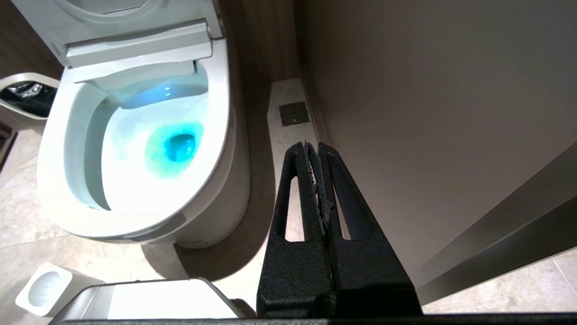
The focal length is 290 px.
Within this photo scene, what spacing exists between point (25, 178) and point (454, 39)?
53.75 inches

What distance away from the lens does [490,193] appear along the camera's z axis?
0.167 meters

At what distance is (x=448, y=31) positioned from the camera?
0.190m

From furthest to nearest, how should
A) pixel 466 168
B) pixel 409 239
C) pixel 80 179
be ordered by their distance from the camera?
pixel 80 179 → pixel 409 239 → pixel 466 168

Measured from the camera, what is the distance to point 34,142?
1.129 metres

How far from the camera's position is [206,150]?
1.735 ft

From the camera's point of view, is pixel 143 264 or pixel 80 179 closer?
pixel 80 179

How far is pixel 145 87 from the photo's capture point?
0.709 meters

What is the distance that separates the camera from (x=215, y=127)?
55.5 centimetres

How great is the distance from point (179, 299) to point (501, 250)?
0.522 metres

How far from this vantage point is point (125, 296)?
1.763ft

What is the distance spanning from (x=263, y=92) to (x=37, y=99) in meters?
0.732

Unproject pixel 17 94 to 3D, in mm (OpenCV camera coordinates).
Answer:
(-819, -211, 870)

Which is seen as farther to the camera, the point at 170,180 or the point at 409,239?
the point at 170,180

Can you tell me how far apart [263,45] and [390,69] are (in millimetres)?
829

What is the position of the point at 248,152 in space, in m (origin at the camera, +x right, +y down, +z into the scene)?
(-0.139, -0.038, 0.989)

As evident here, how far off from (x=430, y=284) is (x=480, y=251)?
0.116 metres

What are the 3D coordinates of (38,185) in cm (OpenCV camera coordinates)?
(-44.2, 3.7, 50.7)

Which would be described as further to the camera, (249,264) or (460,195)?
(249,264)

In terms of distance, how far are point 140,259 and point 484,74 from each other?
3.035 feet

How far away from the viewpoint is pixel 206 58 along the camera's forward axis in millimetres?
645

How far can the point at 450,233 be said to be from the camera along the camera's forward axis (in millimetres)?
226

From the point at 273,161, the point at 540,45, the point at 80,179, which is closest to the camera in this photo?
the point at 540,45
